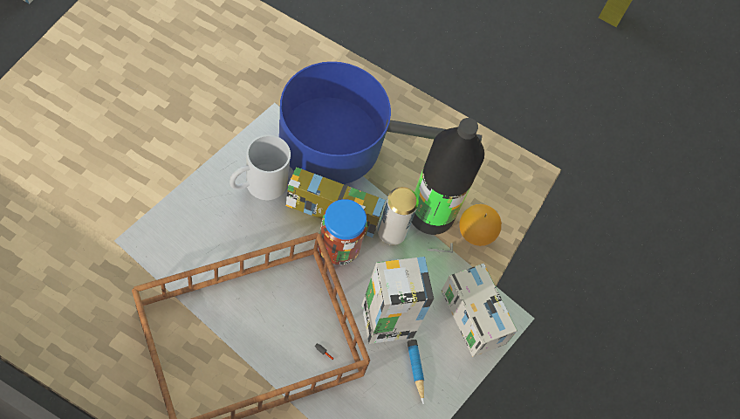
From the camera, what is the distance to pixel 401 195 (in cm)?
159.2

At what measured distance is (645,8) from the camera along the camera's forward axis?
309.4 cm

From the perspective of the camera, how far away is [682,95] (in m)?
2.954

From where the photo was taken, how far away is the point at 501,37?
2.964 metres

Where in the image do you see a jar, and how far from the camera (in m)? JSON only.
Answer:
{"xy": [343, 230], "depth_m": 1.564}

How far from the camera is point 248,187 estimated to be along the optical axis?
1.700 meters

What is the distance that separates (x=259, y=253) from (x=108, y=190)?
31.8 centimetres

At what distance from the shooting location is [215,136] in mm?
1750

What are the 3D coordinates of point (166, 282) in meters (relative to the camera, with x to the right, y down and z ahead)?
(-0.333, 0.119, 1.530)

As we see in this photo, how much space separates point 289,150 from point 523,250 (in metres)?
1.174

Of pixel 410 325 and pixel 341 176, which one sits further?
pixel 341 176

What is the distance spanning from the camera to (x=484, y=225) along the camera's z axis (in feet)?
5.456

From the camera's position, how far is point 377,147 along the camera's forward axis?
1.686m

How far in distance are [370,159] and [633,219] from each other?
1.288 metres

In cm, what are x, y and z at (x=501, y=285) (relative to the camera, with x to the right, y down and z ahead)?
(36.2, 20.8, 258.1)

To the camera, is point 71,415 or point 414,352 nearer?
point 414,352

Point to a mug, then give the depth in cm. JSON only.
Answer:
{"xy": [264, 159], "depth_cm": 171.6}

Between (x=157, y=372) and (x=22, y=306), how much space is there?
0.926ft
